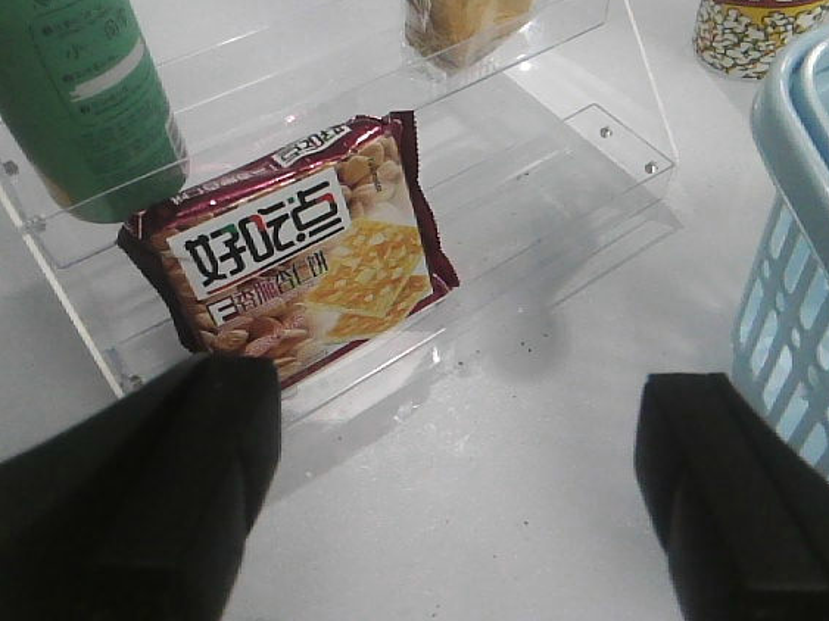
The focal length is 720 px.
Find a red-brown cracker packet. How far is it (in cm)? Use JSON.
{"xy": [295, 256], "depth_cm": 34.4}
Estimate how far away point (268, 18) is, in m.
0.638
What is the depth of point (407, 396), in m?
0.401
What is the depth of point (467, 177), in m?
0.512
